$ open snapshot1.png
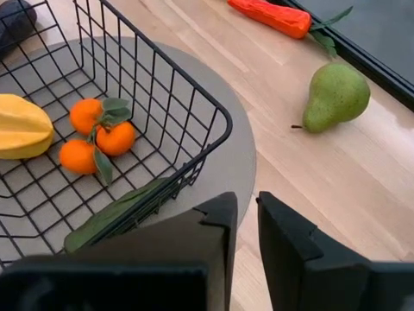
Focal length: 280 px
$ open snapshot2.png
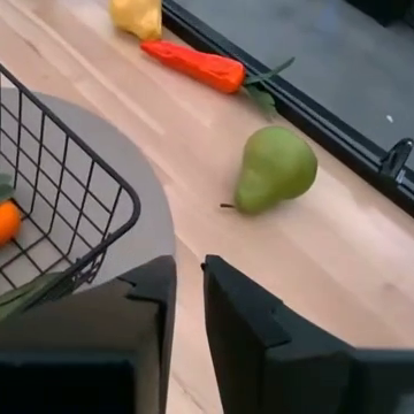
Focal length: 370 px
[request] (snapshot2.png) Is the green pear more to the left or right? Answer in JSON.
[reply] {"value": "right"}
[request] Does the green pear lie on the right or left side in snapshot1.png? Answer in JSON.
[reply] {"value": "right"}
